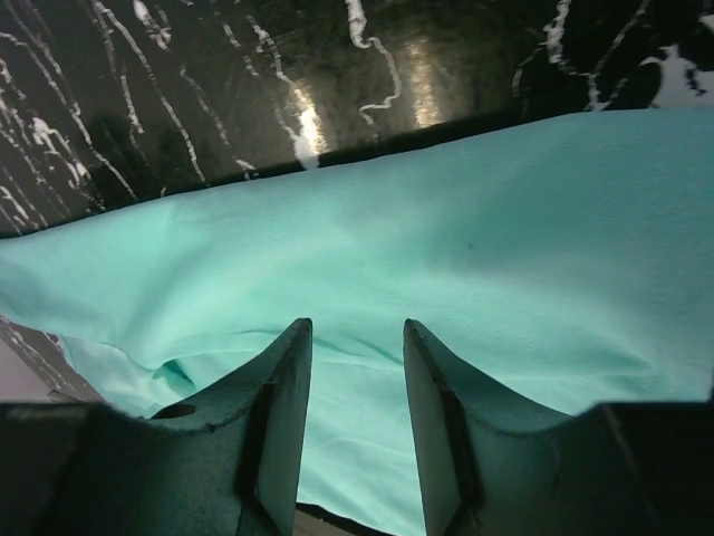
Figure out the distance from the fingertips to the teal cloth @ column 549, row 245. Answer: 0.069 m
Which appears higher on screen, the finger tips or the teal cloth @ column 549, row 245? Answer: the teal cloth @ column 549, row 245
